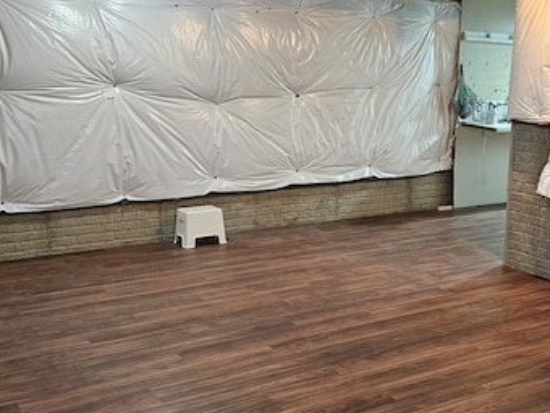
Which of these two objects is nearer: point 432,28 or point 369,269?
point 369,269

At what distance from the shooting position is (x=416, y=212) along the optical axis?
6.48 meters

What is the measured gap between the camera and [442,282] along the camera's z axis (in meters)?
4.35

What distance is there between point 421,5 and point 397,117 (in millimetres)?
1050

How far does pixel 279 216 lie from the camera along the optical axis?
5983mm

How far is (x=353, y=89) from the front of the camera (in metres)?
6.05

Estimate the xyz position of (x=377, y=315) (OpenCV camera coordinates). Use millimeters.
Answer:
(581, 611, 3785)

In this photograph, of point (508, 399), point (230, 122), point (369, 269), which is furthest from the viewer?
point (230, 122)

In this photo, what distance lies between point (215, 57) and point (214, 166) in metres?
0.86

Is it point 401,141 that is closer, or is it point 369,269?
point 369,269

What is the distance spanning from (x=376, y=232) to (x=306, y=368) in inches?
109

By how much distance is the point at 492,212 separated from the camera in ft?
21.2

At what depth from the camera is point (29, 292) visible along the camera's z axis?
14.1ft

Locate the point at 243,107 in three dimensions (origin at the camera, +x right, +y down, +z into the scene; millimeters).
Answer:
(-249, -808, 5615)

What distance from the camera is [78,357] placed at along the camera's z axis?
10.9 feet

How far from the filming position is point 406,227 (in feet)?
19.3

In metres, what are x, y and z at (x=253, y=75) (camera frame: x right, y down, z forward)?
(-0.17, -1.07, 5.57)

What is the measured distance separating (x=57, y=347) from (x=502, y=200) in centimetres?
494

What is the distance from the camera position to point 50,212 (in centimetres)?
511

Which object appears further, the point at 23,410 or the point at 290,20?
the point at 290,20

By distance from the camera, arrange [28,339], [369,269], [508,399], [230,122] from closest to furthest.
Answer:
1. [508,399]
2. [28,339]
3. [369,269]
4. [230,122]

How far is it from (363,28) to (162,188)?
7.42 feet

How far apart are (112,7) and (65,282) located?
78.4 inches
